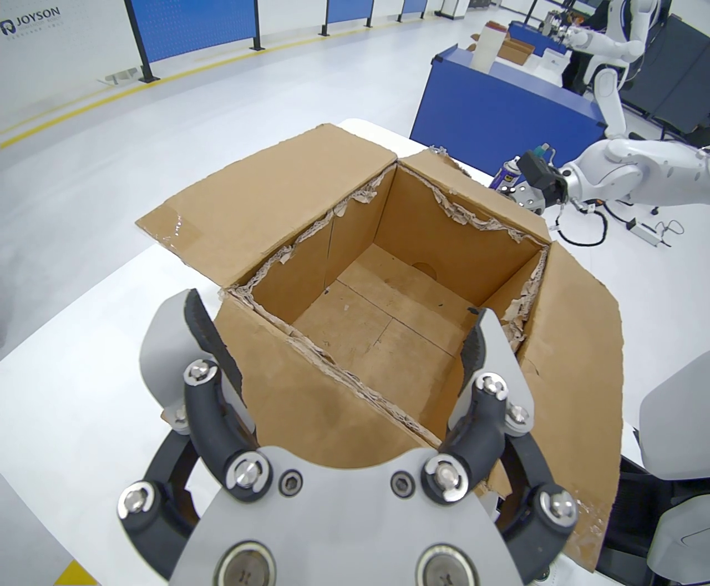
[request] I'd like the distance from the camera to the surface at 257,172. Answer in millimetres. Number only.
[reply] 288
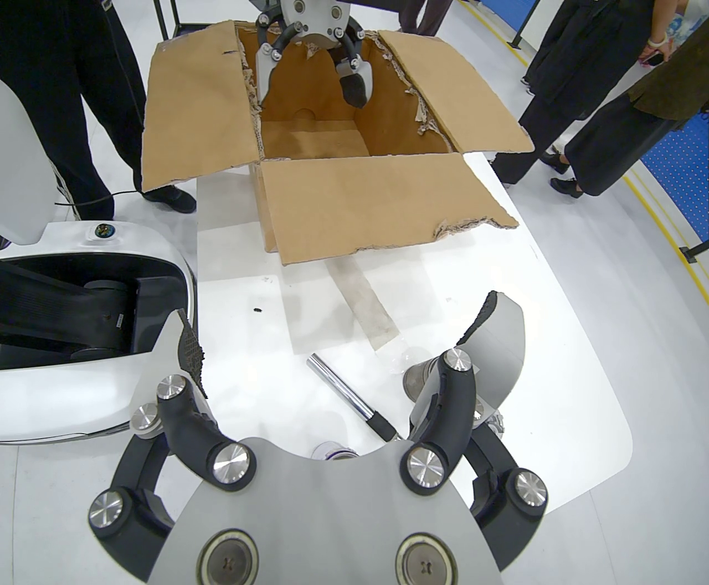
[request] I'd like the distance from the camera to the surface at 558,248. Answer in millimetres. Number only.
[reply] 1506
